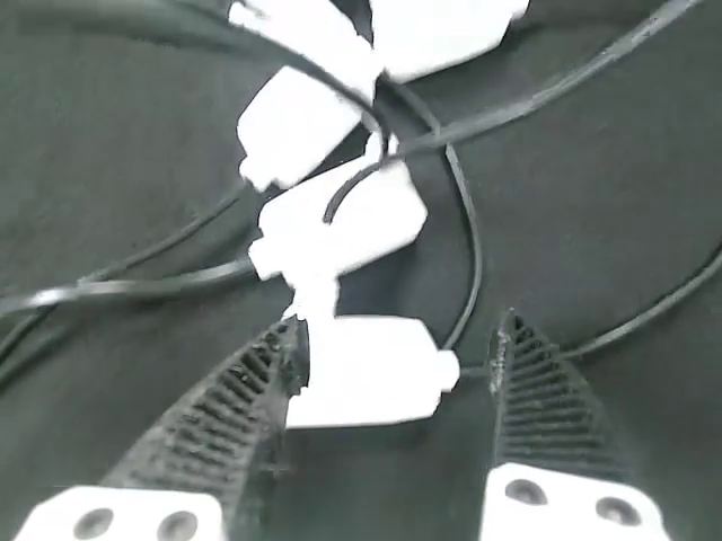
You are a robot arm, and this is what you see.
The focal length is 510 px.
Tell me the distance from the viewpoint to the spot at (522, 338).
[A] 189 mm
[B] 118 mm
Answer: B
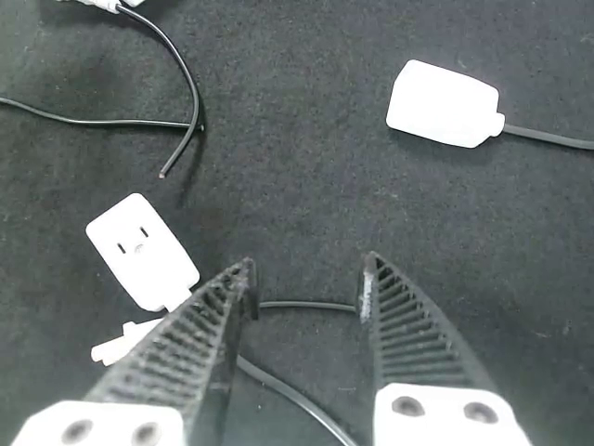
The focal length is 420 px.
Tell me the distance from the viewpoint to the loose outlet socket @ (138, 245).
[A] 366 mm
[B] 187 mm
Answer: B
